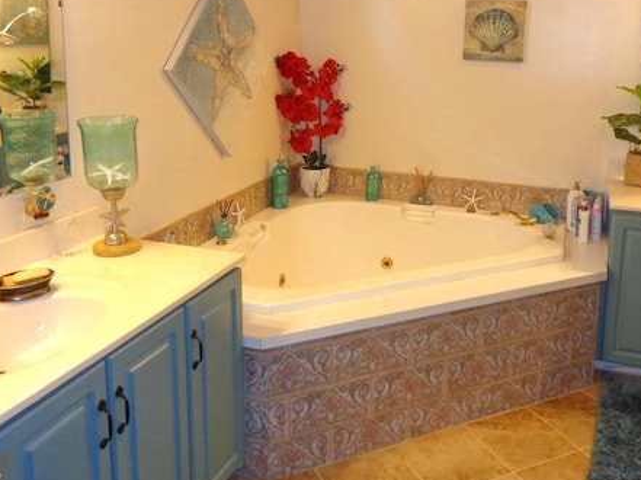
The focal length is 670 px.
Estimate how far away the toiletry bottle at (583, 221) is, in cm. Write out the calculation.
Opposite edges: (584, 200), (583, 243)
Actual size ≈ 21.2 cm
Size in the image = √((584 − 583)² + (243 − 200)²) = 43 px
Depth = focal length × actual size / size in the image = 670 × 21.2 / 43 = 330.3 cm
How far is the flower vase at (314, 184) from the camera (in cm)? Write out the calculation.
Opposite edges: (299, 181), (329, 181)
Actual size ≈ 17.1 cm
Size in the image = 329 − 299 = 30 px
Depth = focal length × actual size / size in the image = 670 × 17.1 / 30 = 381.9 cm
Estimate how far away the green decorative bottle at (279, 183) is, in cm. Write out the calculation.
Opposite edges: (279, 158), (279, 209)
Actual size ≈ 27.2 cm
Size in the image = 209 − 158 = 51 px
Depth = focal length × actual size / size in the image = 670 × 27.2 / 51 = 357.3 cm
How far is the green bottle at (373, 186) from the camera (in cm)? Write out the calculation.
Opposite edges: (374, 166), (372, 202)
Actual size ≈ 20.5 cm
Size in the image = √((374 − 372)² + (202 − 166)²) = 36 px
Depth = focal length × actual size / size in the image = 670 × 20.5 / 36 = 381.5 cm
